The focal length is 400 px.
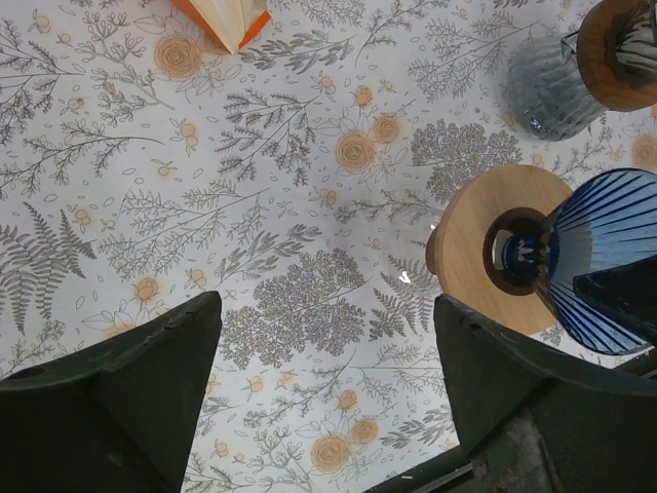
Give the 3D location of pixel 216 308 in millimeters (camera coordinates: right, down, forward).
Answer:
(-41, 21, 144)

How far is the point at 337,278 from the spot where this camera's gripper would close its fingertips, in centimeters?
24.9

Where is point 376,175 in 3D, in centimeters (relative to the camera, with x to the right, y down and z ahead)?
(4.6, -7.5, 40.2)

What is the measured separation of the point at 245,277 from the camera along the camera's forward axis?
1.237ft

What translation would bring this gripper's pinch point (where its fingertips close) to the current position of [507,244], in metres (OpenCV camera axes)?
(0.123, -0.023, 0.122)

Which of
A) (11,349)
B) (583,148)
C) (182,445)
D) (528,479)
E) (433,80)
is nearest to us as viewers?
(528,479)

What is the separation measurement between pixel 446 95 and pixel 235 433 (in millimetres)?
400

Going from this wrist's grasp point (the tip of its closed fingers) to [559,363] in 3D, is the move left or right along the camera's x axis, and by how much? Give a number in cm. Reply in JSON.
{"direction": "right", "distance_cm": 5.0}

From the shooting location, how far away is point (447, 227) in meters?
0.262

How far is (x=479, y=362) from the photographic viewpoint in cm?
10.2

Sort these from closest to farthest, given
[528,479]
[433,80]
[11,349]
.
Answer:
[528,479] → [11,349] → [433,80]

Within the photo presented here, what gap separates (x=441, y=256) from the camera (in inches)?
10.40

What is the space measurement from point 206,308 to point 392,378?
0.324 m

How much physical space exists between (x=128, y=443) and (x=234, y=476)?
1.157 feet

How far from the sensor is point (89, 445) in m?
0.069

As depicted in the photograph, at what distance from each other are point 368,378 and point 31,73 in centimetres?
40.8

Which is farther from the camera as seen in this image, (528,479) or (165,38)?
(165,38)

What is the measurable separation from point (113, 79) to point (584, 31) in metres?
0.404

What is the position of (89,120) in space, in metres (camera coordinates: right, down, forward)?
(-0.207, -0.112, 0.342)

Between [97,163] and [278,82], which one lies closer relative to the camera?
[97,163]

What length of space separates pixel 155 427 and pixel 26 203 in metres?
0.331

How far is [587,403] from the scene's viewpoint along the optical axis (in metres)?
0.060

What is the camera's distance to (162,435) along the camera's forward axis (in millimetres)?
98

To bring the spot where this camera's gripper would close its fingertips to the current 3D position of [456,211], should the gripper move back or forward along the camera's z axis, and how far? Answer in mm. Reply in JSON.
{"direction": "forward", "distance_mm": 114}

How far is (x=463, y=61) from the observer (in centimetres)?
41.9

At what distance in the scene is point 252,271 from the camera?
37.8 centimetres

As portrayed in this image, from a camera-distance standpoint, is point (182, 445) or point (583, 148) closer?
point (182, 445)
